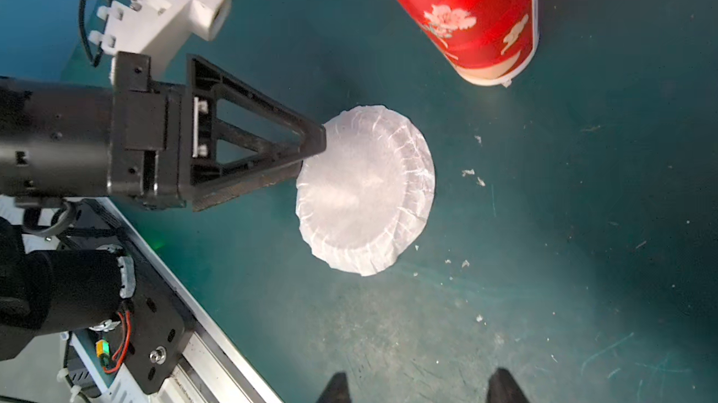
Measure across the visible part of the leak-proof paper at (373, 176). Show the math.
Physical span ≈ 11.6 cm
Edges: (326, 262), (407, 117)
Apparent span = √((407 - 326)² + (262 - 117)²) = 166 px
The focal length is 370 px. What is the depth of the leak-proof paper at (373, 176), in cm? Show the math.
Depth = focal length × physical span / apparent span = 370 × 11.6 / 166 = 25.9 cm
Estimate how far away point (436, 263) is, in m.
0.245
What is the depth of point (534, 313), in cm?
21.9
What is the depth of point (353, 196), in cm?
27.2
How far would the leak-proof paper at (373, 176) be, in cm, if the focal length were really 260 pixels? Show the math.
Depth = focal length × physical span / apparent span = 260 × 11.6 / 166 = 18.2 cm
